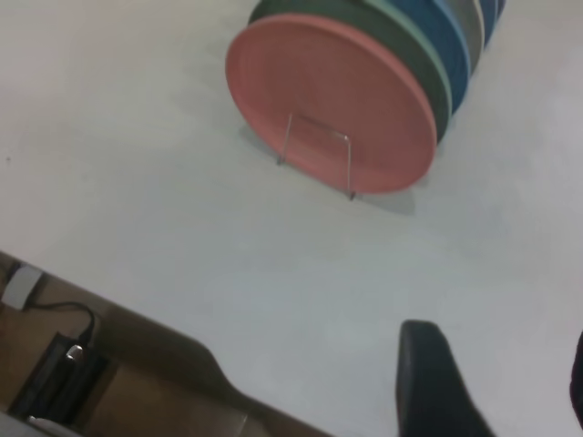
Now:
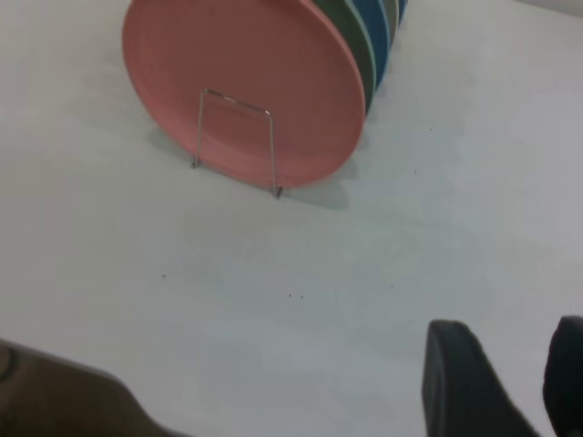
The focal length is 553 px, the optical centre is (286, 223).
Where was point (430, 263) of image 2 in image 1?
[486, 276]
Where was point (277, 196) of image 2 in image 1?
[351, 198]
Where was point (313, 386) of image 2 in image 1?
[365, 376]
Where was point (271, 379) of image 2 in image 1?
[329, 365]
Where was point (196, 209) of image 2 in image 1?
[278, 206]
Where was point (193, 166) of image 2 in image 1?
[278, 163]
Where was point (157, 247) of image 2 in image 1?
[243, 238]
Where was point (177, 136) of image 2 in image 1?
[266, 138]
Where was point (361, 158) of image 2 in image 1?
[434, 166]
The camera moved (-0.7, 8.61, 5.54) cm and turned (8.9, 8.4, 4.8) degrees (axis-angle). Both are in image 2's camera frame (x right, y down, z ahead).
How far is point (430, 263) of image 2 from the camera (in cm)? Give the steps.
Same point in image 1: (486, 276)
Lens distortion: small
With the camera's turn undone = (486, 276) rotated by (-8.9, -8.4, -4.8) degrees = (409, 347)
Disparity in y = 347 − 263 = 84 px
Pixels from centre = 347 − 223 = 124 px
Depth = (focal length × move down − pixels from centre × move ahead) / disparity = (553 × 8.61 − 124 × 5.54) / 84 = (4761.33 − 686.96) / 84 = 4074.37 / 84 = 48.5 cm
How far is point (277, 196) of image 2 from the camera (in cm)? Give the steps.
Same point in image 1: (351, 198)
Lens distortion: small
With the camera's turn undone = (351, 198) rotated by (-8.9, -8.4, -4.8) degrees = (271, 282)
Disparity in y = 282 − 196 = 86 px
Pixels from centre = 282 − 223 = 59 px
Depth = (focal length × move down − pixels from centre × move ahead) / disparity = (553 × 8.61 − 59 × 5.54) / 86 = (4761.33 − 326.86) / 86 = 4434.47 / 86 = 51.6 cm
